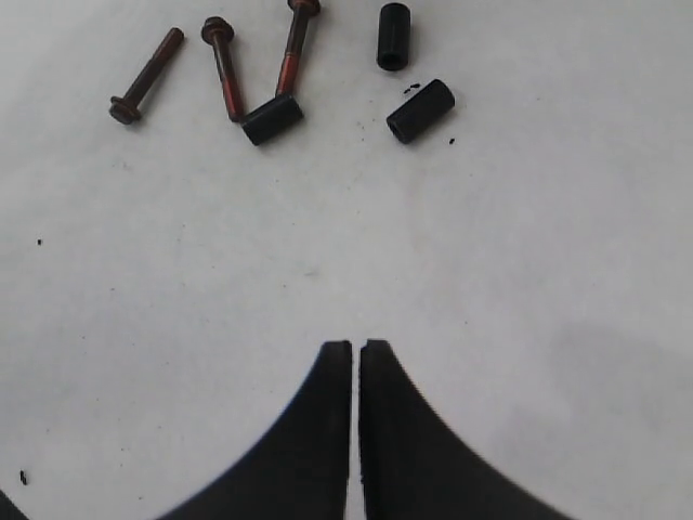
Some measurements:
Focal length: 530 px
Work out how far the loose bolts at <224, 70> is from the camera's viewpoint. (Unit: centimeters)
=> 33.0 centimeters.
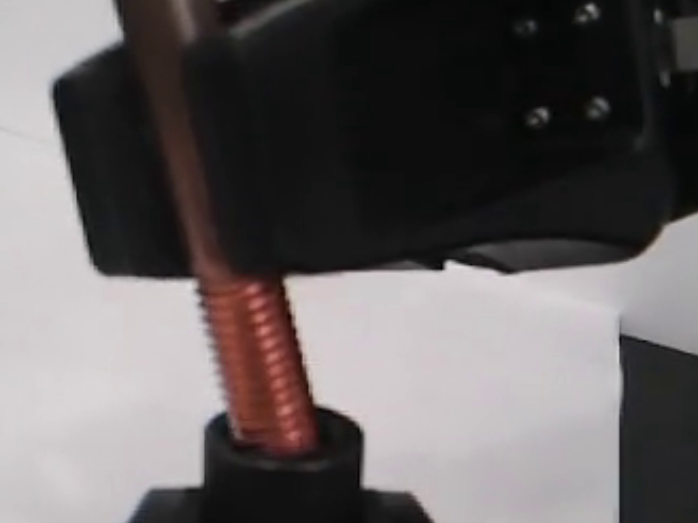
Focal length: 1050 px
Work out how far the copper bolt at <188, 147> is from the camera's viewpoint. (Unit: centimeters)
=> 9.7 centimeters.
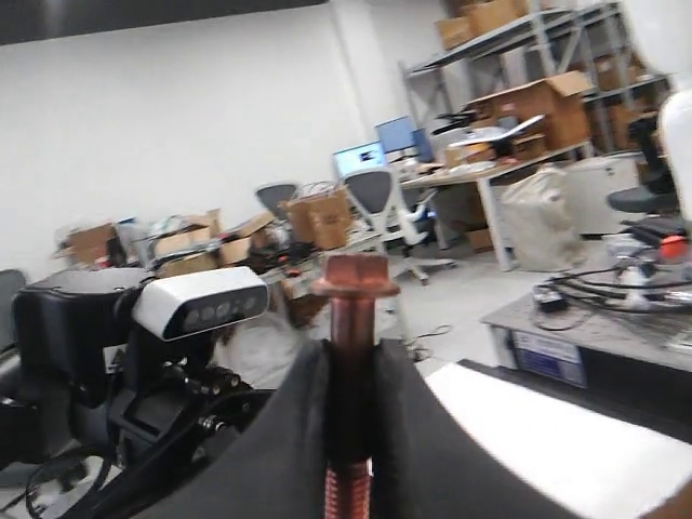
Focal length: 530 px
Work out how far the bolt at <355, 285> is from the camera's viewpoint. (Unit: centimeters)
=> 10.5 centimeters.
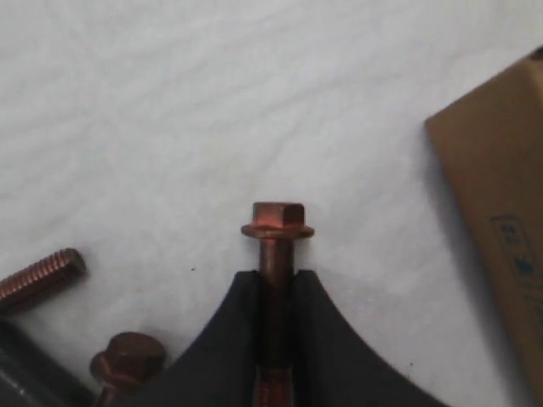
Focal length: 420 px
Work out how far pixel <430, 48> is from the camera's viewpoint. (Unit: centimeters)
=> 13.2 centimeters.
